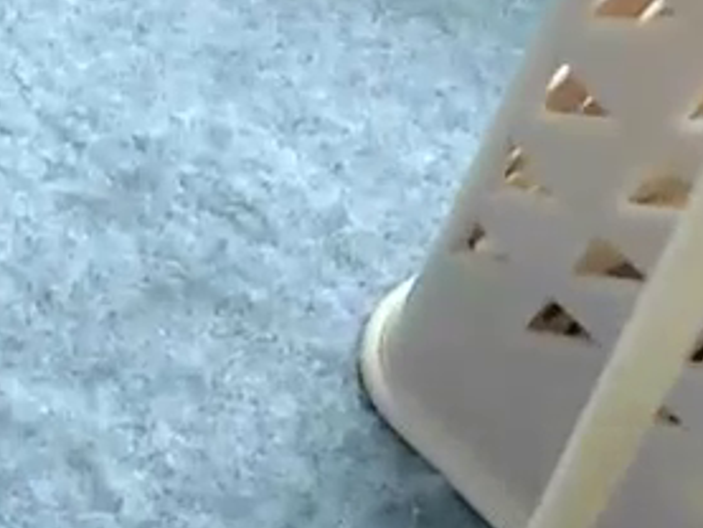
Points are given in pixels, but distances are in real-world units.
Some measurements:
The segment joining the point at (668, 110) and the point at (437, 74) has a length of 11 cm.
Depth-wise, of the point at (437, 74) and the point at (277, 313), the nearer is the point at (277, 313).
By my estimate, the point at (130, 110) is 22 cm from the camera.
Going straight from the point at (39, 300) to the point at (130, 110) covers 5 cm.
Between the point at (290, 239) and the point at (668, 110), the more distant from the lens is the point at (290, 239).
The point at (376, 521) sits 19 cm from the camera.
